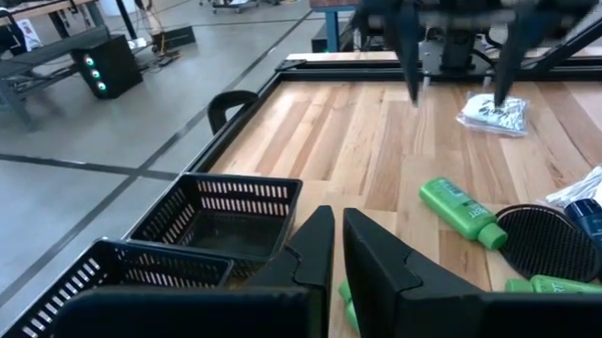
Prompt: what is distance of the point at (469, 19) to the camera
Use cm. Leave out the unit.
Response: 28.3

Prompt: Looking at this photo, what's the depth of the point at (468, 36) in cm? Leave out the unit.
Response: 59.2

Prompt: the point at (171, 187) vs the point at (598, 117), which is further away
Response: point at (598, 117)

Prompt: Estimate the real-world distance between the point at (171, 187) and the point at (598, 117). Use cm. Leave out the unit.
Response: 61.0

